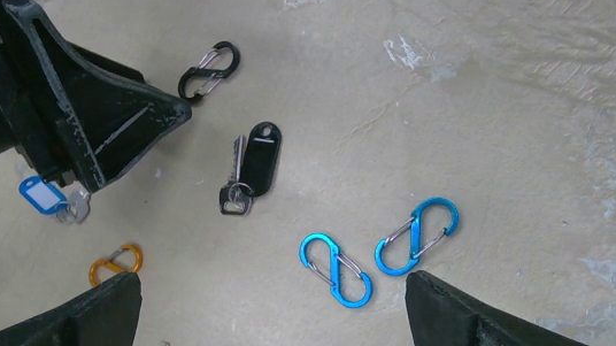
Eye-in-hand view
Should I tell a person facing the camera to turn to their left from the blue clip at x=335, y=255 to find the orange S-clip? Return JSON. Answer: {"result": "no"}
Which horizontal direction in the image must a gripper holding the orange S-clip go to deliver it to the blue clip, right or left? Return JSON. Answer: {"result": "right"}
